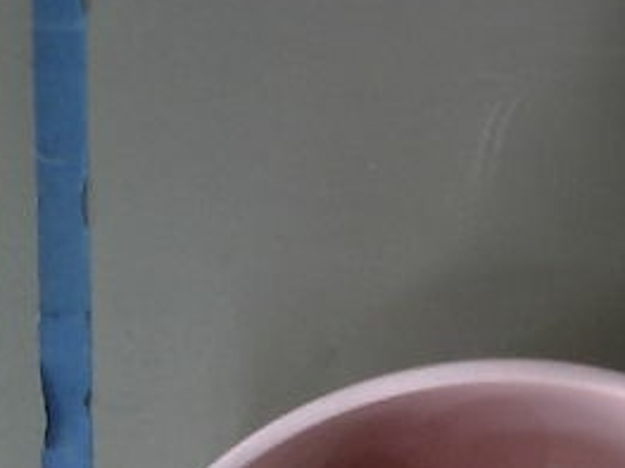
The camera's distance to pixel (105,336) comes out to 22 centimeters.
The straight-line distance between pixel (48,464) and pixel (300,431) is 8 centimeters.
From the camera's viewpoint, the farther of pixel (172,286) and pixel (300,431) is pixel (172,286).
Pixel (48,464) has a depth from the camera of 22 centimeters.
The camera is separated from pixel (65,17) by 22 centimeters.
Pixel (27,191) appears at a camera distance of 22 centimeters.
